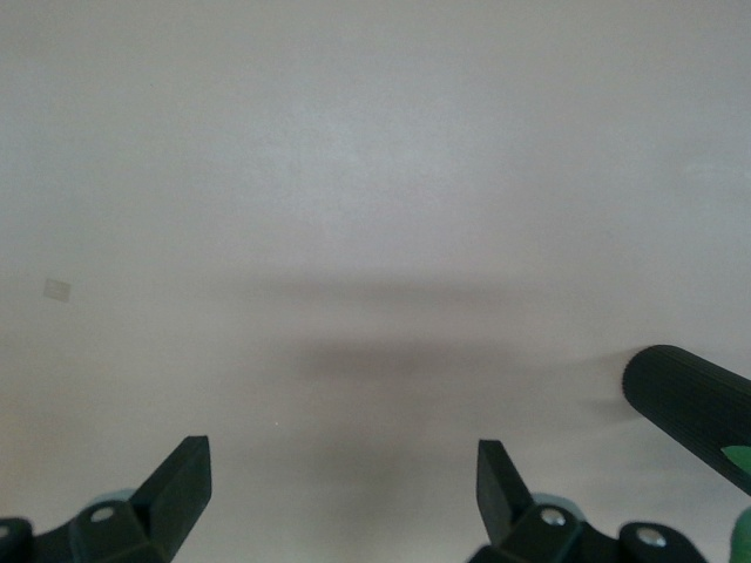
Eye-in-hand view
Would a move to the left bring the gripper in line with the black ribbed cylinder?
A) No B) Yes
A)
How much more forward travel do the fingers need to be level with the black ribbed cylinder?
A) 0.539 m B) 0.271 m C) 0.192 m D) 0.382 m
B)
